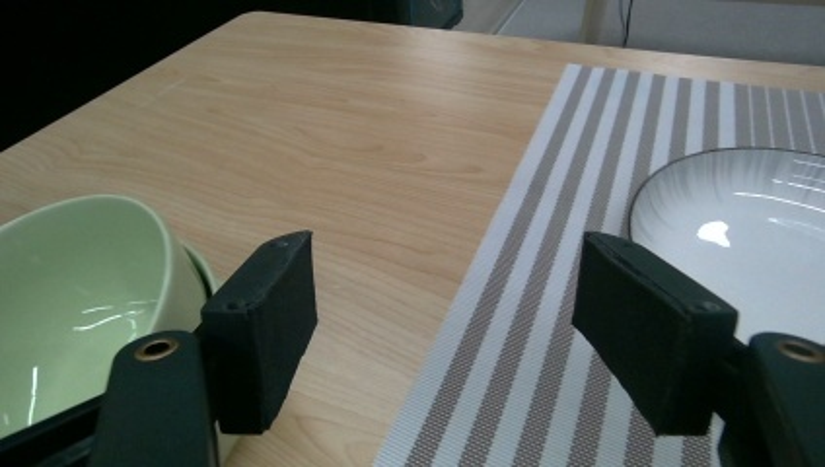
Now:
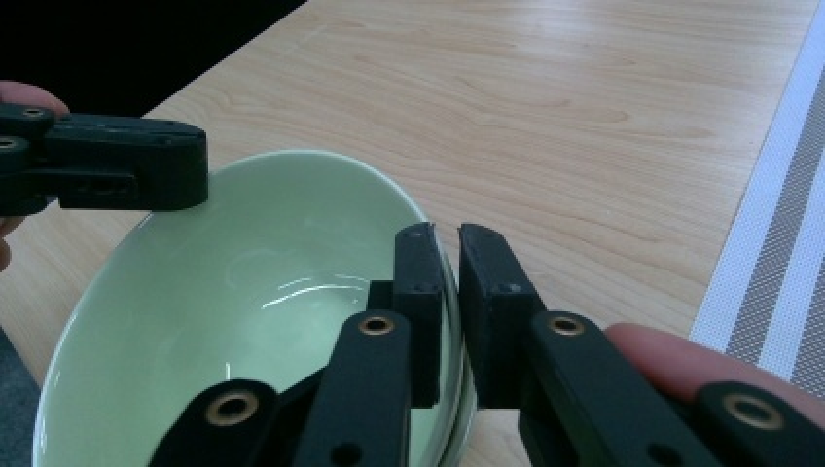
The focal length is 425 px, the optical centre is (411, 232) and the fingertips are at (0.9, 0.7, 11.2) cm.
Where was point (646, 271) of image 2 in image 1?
[420, 277]
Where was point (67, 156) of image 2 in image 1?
out of view
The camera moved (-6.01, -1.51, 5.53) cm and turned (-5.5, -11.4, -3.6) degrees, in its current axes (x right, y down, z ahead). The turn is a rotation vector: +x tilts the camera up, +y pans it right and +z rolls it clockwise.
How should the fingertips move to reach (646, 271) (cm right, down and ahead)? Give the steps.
Same point in image 1: (420, 277)
Lens distortion: small
Corrected for the turn = (420, 277) rotated by (5.5, 11.4, 3.6) degrees = (504, 240)
Shift in x = 504 - 646 = -142 px
Pixels from centre = 504 - 411 = 93 px
Depth = (focal length · move right - pixels from centre · move ahead) / shift = (425 · (-6.01) - 93 · 5.53) / (-142) = (-2554.25 - 514.29) / (-142) = -3068.54 / (-142) = 21.6 cm
Right of the camera = (x - centre x) · depth / focal length = (646 - 411) · 21.6 / 425 = 11.9 cm
Down from the camera = (y - centre y) · depth / focal length = (271 - 232) · 21.6 / 425 = 2.0 cm
Offset = (right, down, depth) - fingertips = (11.9, 2.0, 21.6) - (0.9, 0.7, 11.2) = (11.0, 1.3, 10.4) cm
If I closed now, would that point be between the fingertips? no
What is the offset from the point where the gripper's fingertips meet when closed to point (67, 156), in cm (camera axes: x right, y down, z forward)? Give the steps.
Same point in image 1: out of view, so can't triangulate
Depth by eye ≈ 9.7 cm
Right of the camera ≈ -8.0 cm
Down from the camera ≈ -1.8 cm
Offset = (right, down, depth) - fingertips = (-8.0, -1.8, 9.7) - (0.9, 0.7, 11.2) = (-8.9, -2.5, -1.5) cm
If I closed now, would that point be between the fingertips? no
